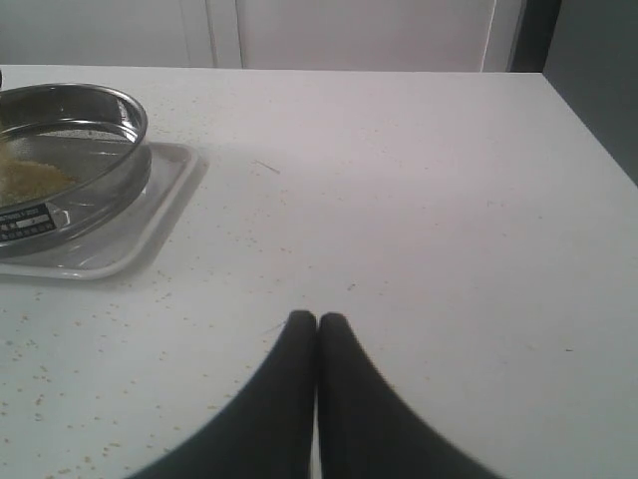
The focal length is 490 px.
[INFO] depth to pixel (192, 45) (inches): 33.1
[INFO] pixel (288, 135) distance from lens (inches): 21.0
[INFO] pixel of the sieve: (101, 111)
